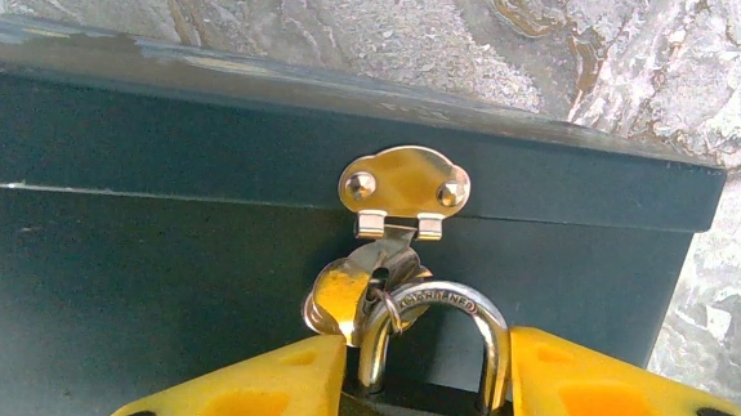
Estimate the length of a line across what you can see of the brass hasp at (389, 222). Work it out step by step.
Actual span ~ 3.4 cm
Edges: (345, 335), (420, 145)
Span in pixels = sqrt((420 - 345)**2 + (335 - 145)**2) = 204 px
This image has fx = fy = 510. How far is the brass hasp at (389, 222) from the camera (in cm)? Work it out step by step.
Distance = focal length * actual span / span in pixels = 510 * 3.4 / 204 = 8.5 cm
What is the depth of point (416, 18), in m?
0.211
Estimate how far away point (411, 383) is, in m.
0.086
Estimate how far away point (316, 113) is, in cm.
7.7
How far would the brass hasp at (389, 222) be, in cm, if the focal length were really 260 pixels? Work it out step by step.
Distance = focal length * actual span / span in pixels = 260 * 3.4 / 204 = 4.3 cm
